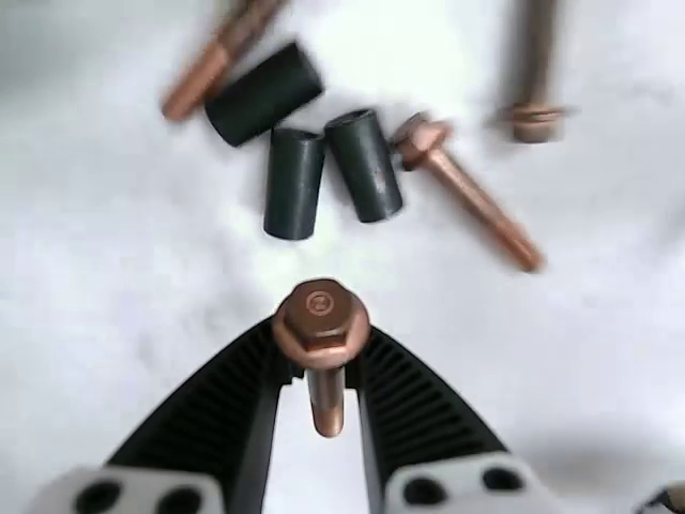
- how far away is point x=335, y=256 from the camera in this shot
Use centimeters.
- 19.6 centimeters.
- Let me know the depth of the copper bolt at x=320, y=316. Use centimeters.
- 11.2 centimeters.
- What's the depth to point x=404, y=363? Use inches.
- 4.5 inches.
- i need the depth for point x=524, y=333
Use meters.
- 0.209 meters.
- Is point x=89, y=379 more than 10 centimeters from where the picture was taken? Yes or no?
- Yes.
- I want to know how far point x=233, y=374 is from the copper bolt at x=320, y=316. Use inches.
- 0.9 inches.
